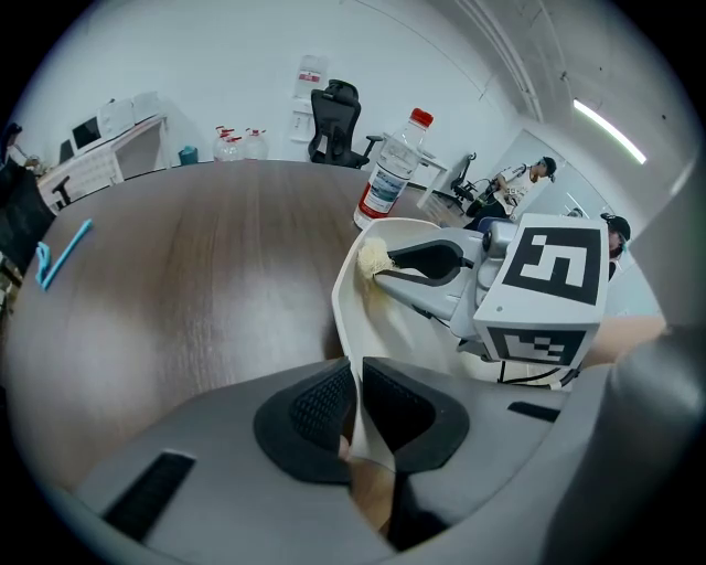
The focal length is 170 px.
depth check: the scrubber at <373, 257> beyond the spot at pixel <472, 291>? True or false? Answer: true
